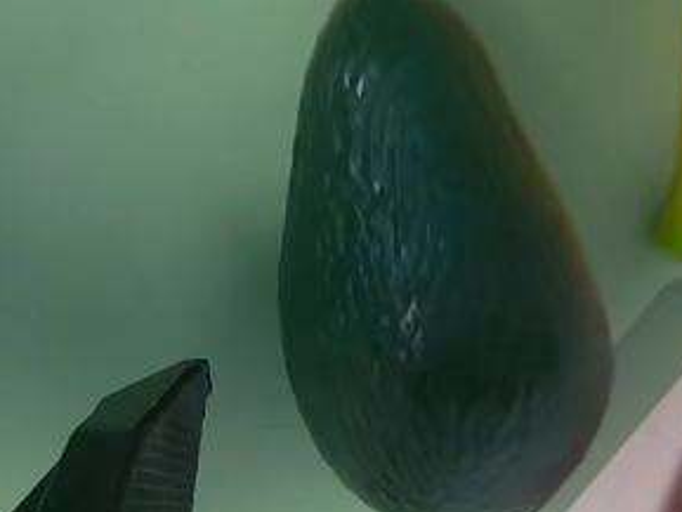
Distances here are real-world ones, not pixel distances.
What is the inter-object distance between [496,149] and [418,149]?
1.4 centimetres

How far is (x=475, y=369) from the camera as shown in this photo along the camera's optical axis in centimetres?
14.1

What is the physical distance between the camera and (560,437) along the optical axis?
0.148 metres

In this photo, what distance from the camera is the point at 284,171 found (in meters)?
0.179

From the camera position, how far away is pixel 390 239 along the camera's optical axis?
14.5 centimetres

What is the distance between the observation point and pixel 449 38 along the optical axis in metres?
0.157

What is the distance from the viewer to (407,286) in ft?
0.468

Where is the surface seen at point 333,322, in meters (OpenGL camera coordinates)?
(-0.001, -0.011, -0.149)

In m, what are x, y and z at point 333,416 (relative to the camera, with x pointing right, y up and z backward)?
(-0.001, -0.027, -0.152)

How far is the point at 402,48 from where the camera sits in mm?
152

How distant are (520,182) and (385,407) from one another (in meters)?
0.042

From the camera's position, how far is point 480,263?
0.466 feet

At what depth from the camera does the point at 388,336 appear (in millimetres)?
144

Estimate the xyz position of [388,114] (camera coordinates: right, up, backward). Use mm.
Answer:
(8, 22, -149)
